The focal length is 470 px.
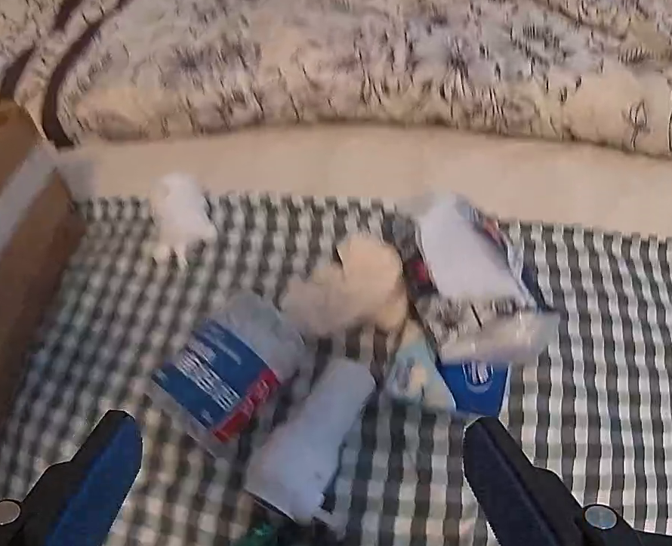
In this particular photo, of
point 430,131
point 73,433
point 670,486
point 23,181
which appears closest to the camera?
point 670,486

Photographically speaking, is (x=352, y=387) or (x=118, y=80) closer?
(x=352, y=387)

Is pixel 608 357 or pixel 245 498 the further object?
pixel 608 357

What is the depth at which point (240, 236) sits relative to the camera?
0.376 metres

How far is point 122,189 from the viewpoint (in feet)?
1.414

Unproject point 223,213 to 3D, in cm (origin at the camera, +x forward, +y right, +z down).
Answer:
(38.9, -9.5, -5.1)

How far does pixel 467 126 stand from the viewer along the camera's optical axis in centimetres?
43.3

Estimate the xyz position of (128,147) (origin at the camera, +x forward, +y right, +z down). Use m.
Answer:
(0.476, -0.231, -0.144)

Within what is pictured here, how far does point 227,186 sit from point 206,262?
0.091 meters

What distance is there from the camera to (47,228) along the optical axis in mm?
332

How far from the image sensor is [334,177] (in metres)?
0.415

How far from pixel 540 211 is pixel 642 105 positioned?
0.174m

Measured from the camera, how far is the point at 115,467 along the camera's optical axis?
87mm

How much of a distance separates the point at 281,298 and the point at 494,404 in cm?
16.7

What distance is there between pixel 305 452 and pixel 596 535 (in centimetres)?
18.9

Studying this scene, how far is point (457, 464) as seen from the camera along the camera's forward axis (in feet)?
0.827

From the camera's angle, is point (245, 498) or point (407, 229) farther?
point (407, 229)

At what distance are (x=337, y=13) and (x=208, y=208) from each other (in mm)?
262

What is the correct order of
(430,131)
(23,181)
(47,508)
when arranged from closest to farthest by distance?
(47,508)
(23,181)
(430,131)

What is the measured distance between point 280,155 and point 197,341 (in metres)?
0.239

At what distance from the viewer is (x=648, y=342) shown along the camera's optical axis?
29.1 cm

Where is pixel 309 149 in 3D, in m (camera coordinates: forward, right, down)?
(0.442, -0.024, -0.120)

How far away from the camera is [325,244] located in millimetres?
364
